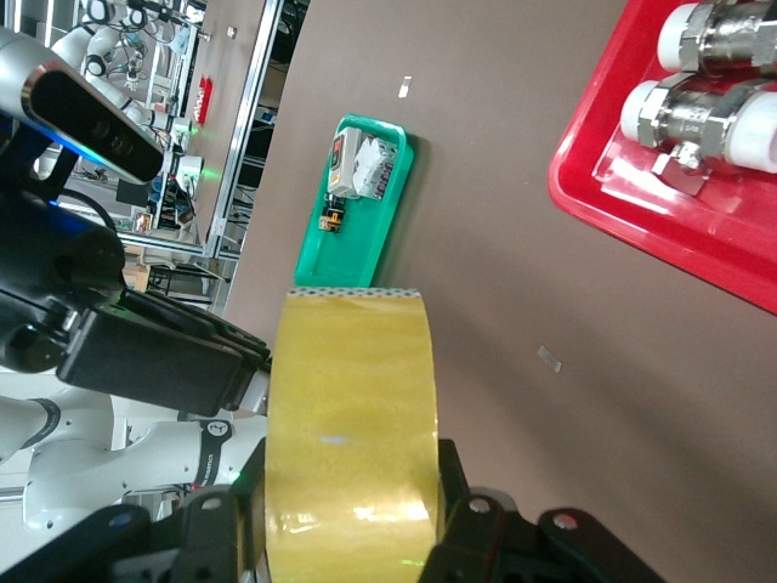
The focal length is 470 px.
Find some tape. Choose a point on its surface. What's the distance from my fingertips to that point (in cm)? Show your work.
Where the fingertips would meet: pixel (360, 464), depth: about 16.4 cm
Tape: pixel (352, 400), depth: about 13.6 cm
Forward = object depth - fingertip depth = 13.6 - 16.4 = -2.8 cm
Right of the fingertips: about 0.0 cm
Down from the fingertips: about -2.9 cm
Total distance = sqrt(forward^2 + right^2 + down^2) = sqrt((-2.8)^2 + 0.0^2 + (-2.9)^2) = 4.0 cm
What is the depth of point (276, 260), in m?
1.124
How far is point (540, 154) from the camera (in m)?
0.450
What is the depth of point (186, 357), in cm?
21.9
